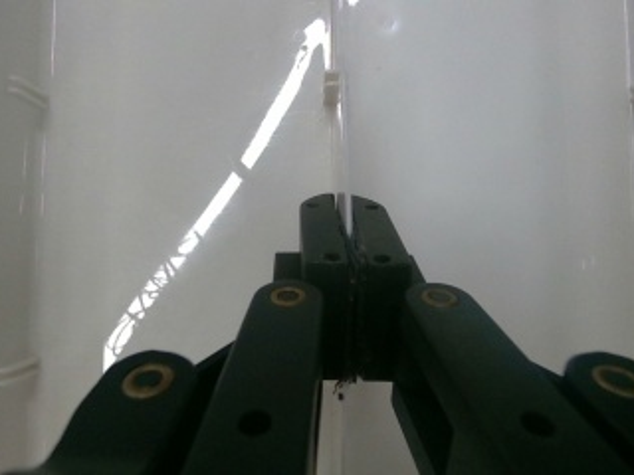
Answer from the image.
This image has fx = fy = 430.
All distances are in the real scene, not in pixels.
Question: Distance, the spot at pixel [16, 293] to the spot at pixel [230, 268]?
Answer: roughly 8.0 centimeters

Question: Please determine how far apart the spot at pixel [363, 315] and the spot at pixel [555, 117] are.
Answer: roughly 12.9 centimeters

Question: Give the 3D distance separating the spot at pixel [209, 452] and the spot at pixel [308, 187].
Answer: roughly 12.5 centimeters

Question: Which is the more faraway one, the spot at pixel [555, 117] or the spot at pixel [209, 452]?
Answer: the spot at pixel [555, 117]

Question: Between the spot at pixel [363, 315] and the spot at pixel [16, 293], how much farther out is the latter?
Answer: roughly 7.2 centimeters

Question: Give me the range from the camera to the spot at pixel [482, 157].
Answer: roughly 16.4 centimeters

